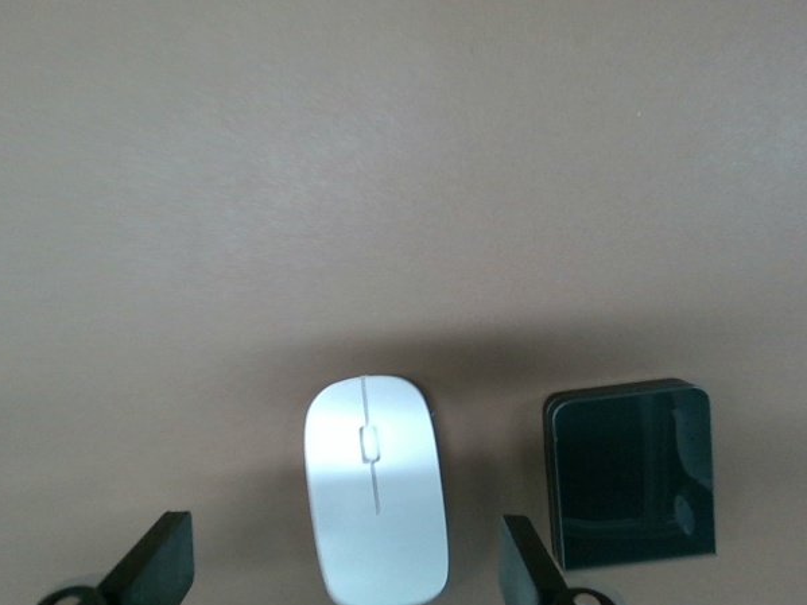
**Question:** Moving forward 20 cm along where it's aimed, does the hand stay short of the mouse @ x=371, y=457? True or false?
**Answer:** false

